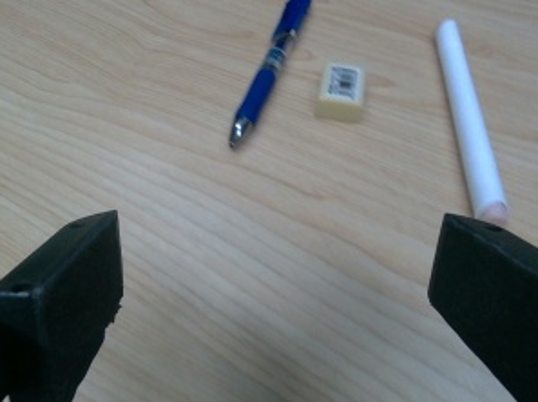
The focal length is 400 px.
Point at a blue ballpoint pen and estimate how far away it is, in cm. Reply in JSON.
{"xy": [249, 116], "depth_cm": 19.5}
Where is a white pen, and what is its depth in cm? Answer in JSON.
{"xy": [480, 171], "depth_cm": 17.4}
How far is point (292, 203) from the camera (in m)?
0.177
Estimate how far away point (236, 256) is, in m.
0.163
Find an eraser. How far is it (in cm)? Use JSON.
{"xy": [339, 105], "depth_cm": 19.8}
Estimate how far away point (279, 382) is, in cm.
13.6
